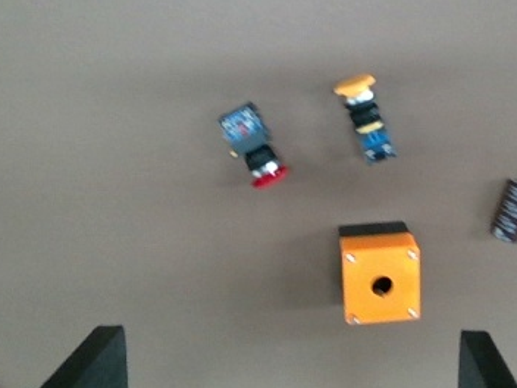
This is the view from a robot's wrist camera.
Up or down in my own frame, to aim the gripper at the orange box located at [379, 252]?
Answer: Go down.
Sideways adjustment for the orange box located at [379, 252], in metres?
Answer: 0.056 metres to the right, more or less.
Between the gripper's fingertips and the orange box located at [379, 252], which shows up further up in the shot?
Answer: The orange box located at [379, 252] is further up in the shot.
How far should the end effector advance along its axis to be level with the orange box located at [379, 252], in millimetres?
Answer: 366 millimetres more.
